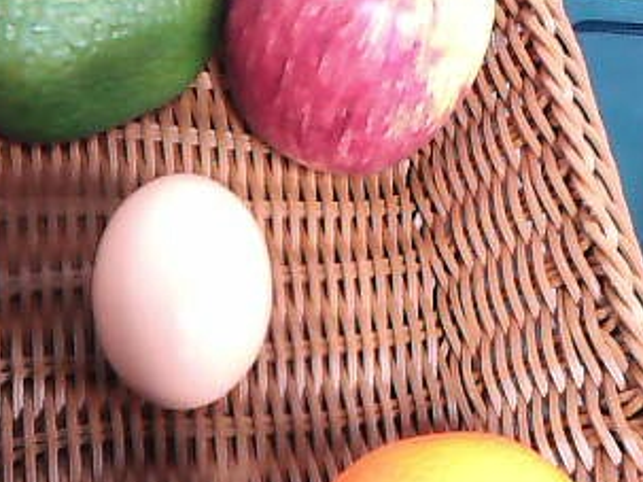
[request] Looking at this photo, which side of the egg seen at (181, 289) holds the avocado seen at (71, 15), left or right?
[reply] left
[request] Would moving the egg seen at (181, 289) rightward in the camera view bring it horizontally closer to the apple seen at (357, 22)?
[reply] yes
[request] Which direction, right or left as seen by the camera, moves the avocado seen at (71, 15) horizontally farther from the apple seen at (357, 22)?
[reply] left
